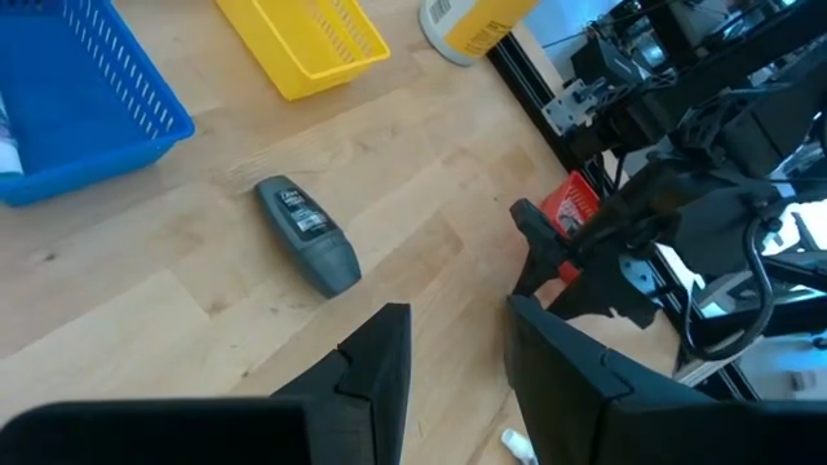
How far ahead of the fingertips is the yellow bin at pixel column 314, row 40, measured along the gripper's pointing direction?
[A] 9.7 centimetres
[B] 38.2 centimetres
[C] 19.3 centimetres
[B] 38.2 centimetres

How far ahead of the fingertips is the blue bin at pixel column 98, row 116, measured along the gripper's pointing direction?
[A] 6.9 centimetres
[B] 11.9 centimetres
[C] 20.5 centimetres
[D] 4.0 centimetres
[C] 20.5 centimetres

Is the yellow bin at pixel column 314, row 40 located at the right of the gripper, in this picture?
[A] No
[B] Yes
[A] No

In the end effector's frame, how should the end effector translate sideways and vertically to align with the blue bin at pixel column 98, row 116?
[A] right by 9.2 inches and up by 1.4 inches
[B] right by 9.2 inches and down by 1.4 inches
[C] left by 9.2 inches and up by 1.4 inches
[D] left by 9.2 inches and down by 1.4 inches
[C] left by 9.2 inches and up by 1.4 inches

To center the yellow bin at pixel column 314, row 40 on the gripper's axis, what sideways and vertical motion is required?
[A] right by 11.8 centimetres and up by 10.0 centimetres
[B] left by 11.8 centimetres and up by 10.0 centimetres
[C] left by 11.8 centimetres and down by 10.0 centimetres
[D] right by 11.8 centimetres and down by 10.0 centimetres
[B] left by 11.8 centimetres and up by 10.0 centimetres

